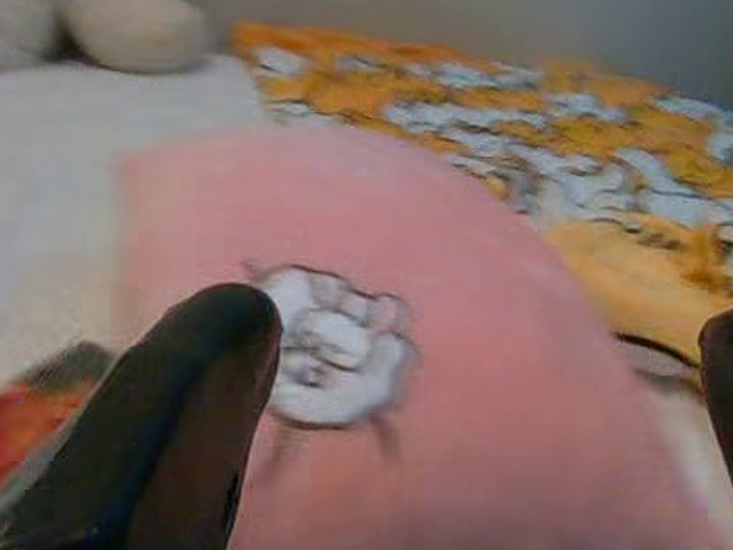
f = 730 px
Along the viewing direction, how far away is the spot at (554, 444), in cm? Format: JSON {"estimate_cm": 28.4}
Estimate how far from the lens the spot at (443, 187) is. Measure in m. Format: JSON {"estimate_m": 0.425}
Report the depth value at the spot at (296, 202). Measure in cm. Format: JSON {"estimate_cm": 37.6}
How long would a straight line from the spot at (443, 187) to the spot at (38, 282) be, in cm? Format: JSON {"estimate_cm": 32.2}
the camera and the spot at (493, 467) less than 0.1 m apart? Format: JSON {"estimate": false}
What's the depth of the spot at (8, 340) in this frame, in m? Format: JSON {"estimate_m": 0.486}
